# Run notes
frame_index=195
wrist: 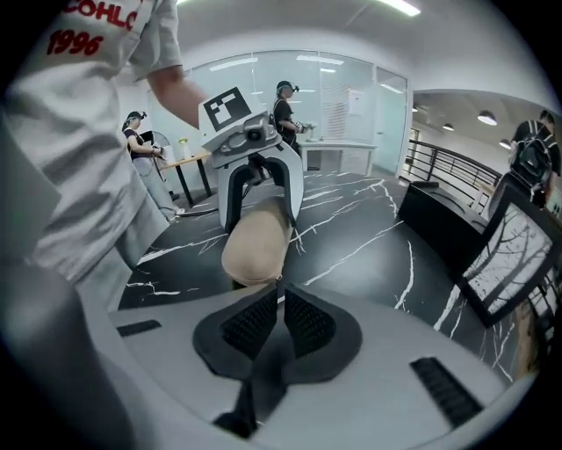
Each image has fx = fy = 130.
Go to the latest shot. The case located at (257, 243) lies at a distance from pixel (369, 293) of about 5.6 inches.
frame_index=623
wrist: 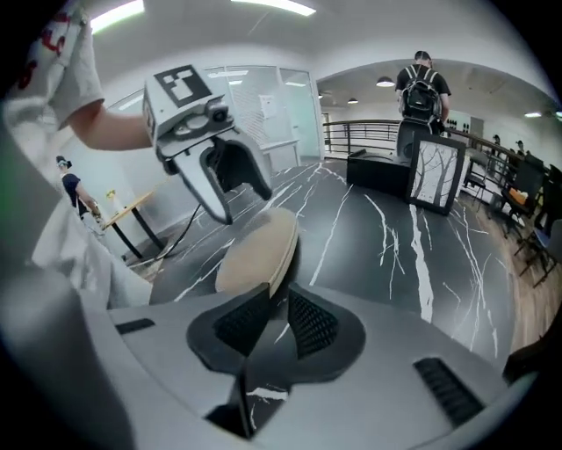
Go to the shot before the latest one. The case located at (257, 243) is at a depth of 5.3 inches.
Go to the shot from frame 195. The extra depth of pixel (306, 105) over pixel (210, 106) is 66.9 inches.
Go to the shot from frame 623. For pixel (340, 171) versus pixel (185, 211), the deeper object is pixel (185, 211).
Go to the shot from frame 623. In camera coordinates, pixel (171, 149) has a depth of 4.2 inches.
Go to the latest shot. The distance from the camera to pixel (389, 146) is 98.1 inches.
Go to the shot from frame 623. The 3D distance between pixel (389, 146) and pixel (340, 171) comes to 142.7 inches.
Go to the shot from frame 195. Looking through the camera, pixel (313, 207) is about 11.3 inches away.
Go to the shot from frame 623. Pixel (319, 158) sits 131.2 inches from the camera.
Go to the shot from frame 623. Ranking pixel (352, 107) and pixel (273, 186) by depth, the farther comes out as pixel (352, 107).
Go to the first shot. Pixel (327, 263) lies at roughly 6.6 inches from the camera.
